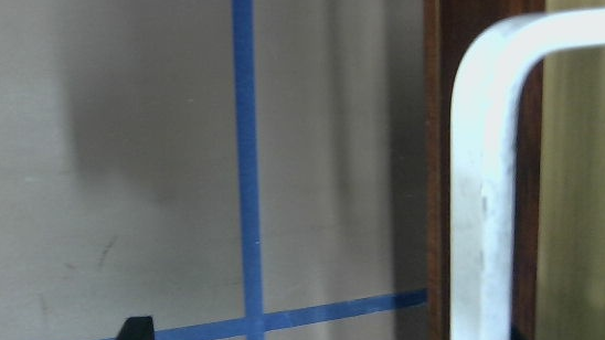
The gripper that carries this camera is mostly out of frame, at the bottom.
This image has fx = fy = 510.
How far am I from the white metal handle, measured at the fingertips?
Answer: Around 9.6 cm.
